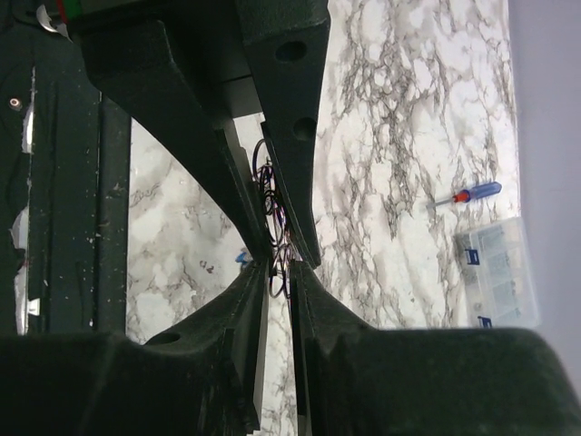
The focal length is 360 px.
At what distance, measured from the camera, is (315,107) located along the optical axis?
0.11 m

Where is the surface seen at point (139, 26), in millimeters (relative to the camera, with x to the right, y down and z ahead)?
(-35, -45, 81)

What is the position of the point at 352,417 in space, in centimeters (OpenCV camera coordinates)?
(0.5, 1.6, 2.9)

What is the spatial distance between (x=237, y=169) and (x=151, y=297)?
0.33 m

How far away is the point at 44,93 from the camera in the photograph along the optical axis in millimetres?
371

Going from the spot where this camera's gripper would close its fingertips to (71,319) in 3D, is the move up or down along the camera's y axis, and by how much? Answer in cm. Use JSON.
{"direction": "down", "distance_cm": 8.4}

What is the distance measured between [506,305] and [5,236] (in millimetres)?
717

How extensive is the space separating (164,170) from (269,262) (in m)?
0.30

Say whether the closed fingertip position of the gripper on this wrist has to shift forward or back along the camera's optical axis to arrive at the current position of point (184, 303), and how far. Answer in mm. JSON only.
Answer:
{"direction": "forward", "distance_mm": 269}

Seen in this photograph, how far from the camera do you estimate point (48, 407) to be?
1.14 inches

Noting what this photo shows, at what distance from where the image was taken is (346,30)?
1.790ft

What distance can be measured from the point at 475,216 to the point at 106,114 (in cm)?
60.6

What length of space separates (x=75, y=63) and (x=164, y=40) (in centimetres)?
39.3

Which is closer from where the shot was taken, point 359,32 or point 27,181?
point 27,181

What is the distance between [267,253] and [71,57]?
377 millimetres

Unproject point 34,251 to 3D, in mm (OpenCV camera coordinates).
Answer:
(-264, 31, 359)

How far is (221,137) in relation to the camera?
0.12 meters

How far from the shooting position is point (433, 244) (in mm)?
595

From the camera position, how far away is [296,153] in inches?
4.90

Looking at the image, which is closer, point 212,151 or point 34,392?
point 34,392

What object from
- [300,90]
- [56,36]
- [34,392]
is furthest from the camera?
[56,36]

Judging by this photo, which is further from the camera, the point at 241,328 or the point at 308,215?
the point at 308,215

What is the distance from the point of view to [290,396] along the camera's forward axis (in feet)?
1.53

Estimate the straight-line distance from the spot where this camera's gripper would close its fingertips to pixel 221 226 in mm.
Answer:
306

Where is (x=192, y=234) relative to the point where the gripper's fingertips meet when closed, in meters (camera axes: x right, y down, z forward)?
(-0.116, -0.002, 0.278)

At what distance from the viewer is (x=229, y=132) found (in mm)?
135

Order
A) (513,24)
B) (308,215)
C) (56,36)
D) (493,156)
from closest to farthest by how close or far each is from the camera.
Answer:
1. (308,215)
2. (56,36)
3. (493,156)
4. (513,24)
